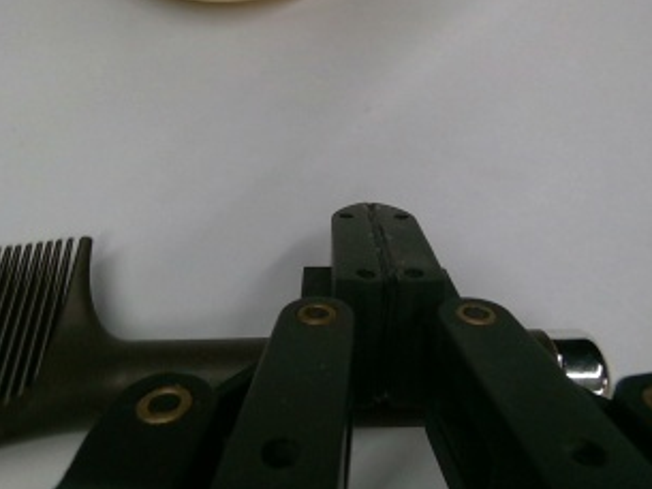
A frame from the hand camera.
Prompt: Out of the spot at pixel (152, 112) and the dark comb at (16, 332), which is closer in? Reply in plain English.
Response: The dark comb at (16, 332), I think.

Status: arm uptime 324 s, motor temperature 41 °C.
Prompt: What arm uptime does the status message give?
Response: The arm uptime is 324 s.

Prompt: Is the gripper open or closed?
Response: The gripper is closed.

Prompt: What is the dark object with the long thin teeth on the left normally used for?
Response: It is normally used for combing hair.

Prompt: Work out how far the dark comb at (16, 332) is from the spot at pixel (375, 297). Reply in plain English.
Response: About 0.074 m apart.

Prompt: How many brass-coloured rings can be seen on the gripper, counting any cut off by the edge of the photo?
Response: There are four brass-coloured rings.

